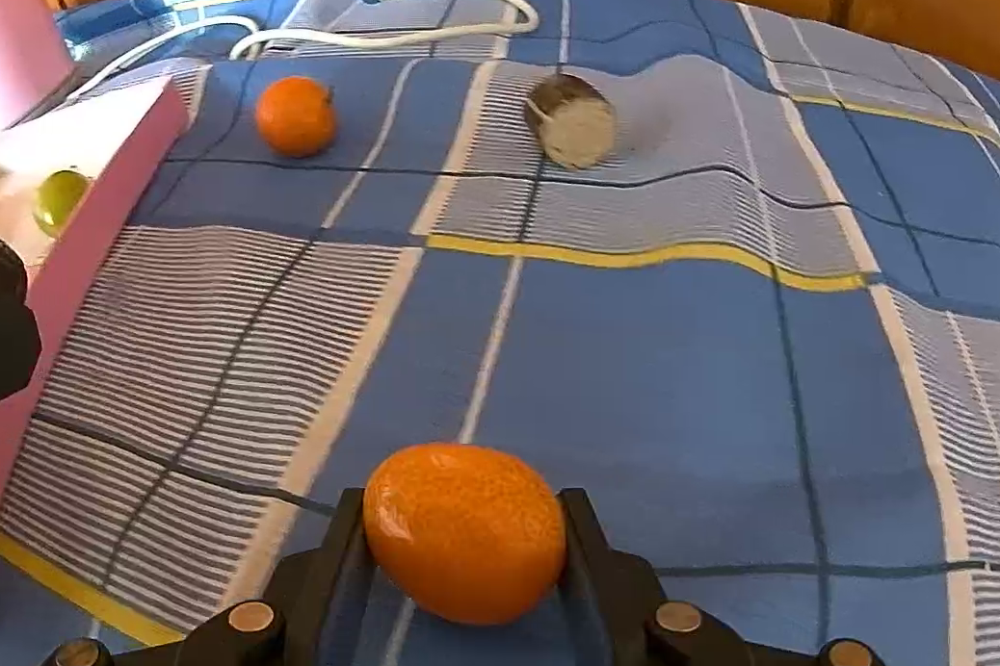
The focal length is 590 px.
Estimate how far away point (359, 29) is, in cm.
35.5
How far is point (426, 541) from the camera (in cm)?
9.7
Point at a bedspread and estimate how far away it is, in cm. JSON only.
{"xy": [868, 345], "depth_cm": 15.7}
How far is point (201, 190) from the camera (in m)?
0.253
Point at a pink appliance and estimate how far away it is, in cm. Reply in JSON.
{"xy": [6, 75], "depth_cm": 32.5}
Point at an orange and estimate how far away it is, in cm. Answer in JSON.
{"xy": [466, 526], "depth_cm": 9.6}
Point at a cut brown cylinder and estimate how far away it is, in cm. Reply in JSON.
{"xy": [568, 115], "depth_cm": 21.9}
